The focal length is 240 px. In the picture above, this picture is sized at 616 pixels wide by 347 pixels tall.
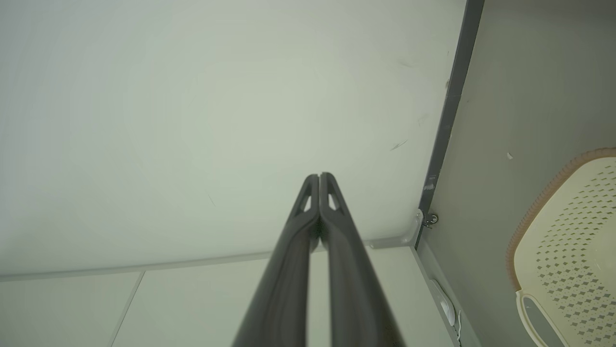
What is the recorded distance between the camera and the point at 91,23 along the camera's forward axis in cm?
49.9

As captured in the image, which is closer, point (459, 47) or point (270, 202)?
point (459, 47)

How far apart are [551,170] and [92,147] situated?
1.13 meters

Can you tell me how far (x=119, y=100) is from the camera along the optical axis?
1.997ft

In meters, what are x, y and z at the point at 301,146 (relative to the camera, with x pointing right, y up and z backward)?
(-0.020, 0.080, -0.751)

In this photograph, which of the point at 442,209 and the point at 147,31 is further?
the point at 442,209

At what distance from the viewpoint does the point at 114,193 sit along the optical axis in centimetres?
79.0

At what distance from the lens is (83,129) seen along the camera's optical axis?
64.5 centimetres

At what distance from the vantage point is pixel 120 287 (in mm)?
931

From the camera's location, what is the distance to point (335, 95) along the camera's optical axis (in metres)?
0.66

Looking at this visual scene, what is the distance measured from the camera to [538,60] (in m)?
0.44

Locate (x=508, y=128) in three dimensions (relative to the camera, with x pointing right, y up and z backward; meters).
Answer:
(0.463, 0.101, -0.539)

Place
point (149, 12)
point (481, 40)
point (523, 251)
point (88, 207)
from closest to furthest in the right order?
point (523, 251), point (149, 12), point (481, 40), point (88, 207)

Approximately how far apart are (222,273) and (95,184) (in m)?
0.55

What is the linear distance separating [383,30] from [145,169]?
78.9 centimetres

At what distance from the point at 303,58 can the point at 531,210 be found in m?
0.54

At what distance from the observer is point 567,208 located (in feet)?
1.06

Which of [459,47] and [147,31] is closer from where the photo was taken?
[147,31]

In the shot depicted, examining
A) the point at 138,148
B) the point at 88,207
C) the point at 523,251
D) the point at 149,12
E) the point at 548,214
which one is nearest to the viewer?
the point at 548,214

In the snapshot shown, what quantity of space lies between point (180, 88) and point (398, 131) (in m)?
0.63

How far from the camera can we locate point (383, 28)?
568 mm

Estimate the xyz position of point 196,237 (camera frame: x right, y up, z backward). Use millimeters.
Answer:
(-445, -263, -958)

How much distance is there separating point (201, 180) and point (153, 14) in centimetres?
47.0
